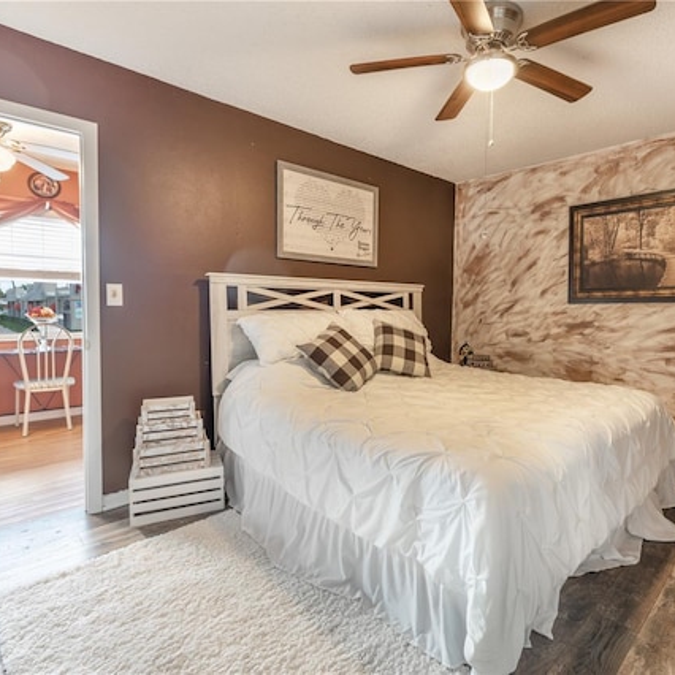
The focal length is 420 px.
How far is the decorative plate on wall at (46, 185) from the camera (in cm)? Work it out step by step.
Edges: (27, 180), (60, 194)
True span ≈ 36.0 cm
Span in the image = √((60 - 27)² + (194 - 180)²) = 36 px
Depth = focal length × true span / span in the image = 420 × 36.0 / 36 = 420.0 cm
